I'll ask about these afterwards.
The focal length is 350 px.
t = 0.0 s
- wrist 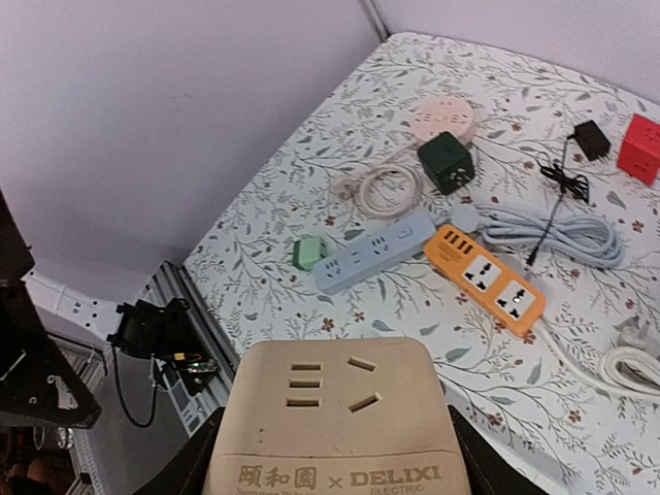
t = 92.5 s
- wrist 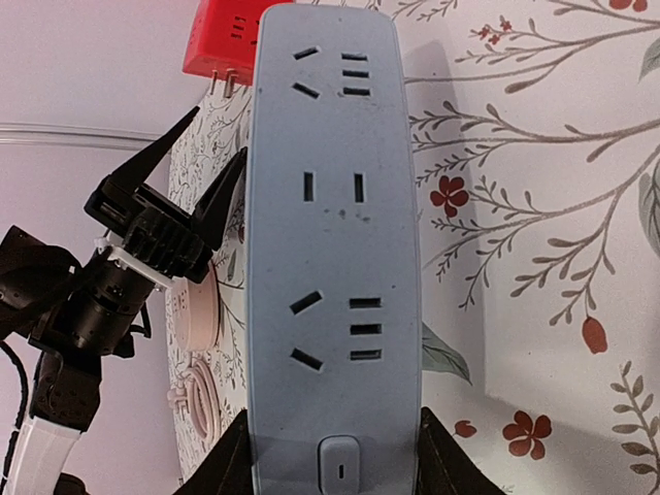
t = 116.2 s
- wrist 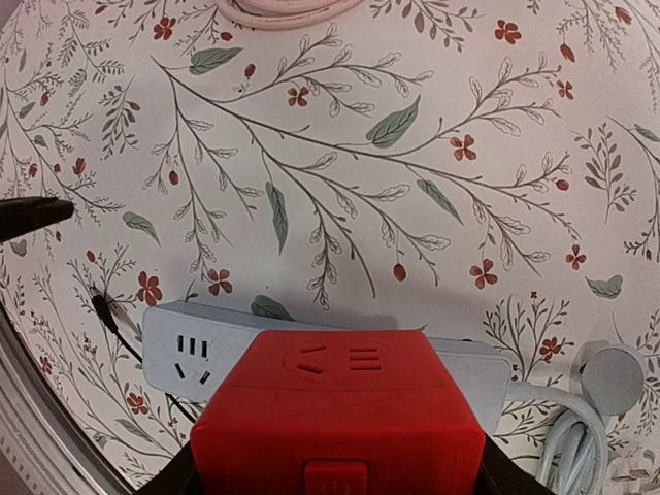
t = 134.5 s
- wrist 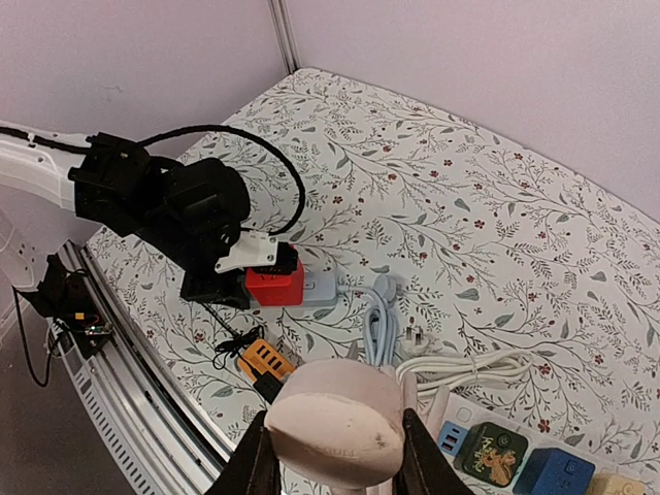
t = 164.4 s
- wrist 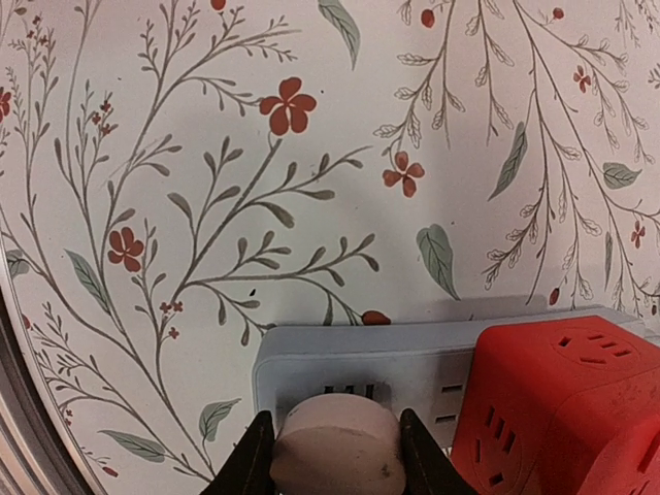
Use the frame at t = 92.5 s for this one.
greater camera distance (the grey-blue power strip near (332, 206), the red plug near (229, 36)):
the red plug
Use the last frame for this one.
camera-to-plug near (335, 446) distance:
71 mm
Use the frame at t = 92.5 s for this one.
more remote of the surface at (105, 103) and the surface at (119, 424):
the surface at (119, 424)
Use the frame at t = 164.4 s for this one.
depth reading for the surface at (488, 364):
91 mm
